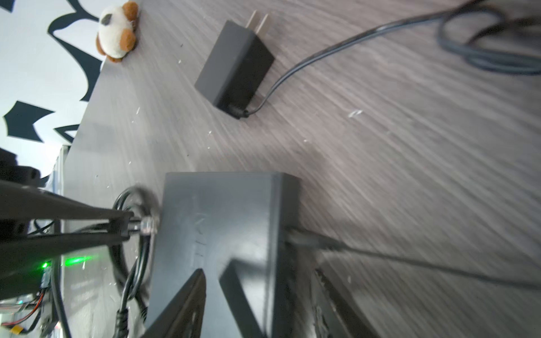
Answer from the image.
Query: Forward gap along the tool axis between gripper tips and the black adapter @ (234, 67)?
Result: roughly 73 mm
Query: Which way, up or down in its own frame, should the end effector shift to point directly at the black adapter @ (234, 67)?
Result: up
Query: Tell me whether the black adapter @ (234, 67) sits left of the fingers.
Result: yes
